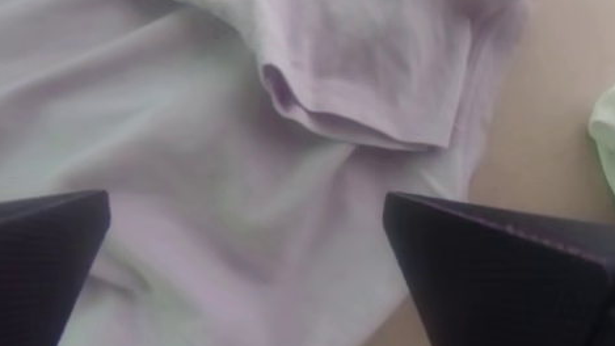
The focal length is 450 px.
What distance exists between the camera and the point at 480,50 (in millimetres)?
285

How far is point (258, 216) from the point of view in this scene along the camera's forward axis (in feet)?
0.82

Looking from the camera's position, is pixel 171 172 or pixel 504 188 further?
pixel 504 188

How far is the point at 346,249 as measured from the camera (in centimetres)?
26.4

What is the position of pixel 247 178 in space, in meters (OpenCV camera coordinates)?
(-0.032, 0.003, 0.237)

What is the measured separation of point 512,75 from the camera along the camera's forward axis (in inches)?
11.18

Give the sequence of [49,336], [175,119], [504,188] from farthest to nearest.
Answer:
1. [504,188]
2. [175,119]
3. [49,336]

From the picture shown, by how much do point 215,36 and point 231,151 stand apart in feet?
0.24

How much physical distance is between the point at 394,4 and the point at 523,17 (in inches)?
5.13

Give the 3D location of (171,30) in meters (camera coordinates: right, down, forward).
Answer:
(-0.082, -0.085, 0.254)

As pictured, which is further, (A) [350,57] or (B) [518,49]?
(B) [518,49]

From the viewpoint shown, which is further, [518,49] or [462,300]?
[518,49]

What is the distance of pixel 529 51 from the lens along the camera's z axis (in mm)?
287

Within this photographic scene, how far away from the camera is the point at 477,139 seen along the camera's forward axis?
0.908 feet

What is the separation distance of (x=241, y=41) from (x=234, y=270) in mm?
130

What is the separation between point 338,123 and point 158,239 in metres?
0.11

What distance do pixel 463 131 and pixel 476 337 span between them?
219 mm

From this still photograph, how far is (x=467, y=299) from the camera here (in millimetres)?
79

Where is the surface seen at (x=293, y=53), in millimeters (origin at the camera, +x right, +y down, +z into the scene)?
(-7, -59, 218)

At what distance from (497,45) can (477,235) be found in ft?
0.83

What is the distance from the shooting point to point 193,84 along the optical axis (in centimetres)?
23.4

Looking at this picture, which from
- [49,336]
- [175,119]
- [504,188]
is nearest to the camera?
[49,336]

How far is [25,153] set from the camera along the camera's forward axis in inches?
9.47
